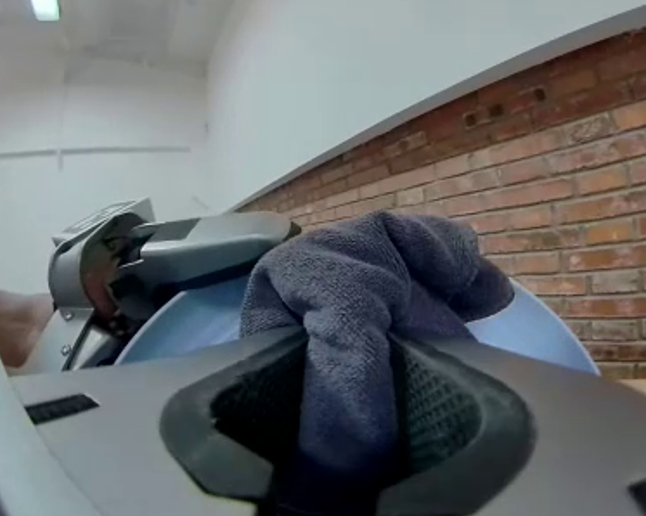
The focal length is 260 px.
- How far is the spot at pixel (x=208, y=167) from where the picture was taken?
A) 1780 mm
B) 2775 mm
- B
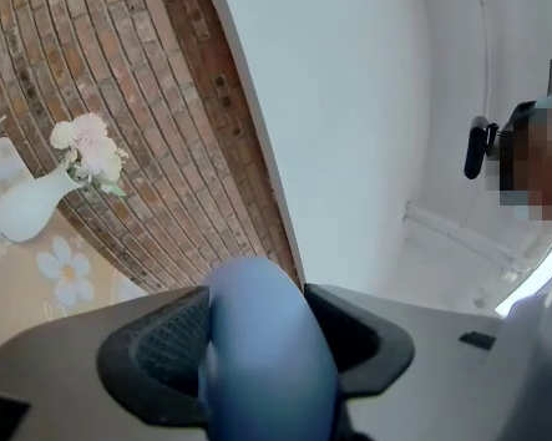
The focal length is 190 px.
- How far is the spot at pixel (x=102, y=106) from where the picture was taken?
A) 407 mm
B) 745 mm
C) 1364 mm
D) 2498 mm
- A
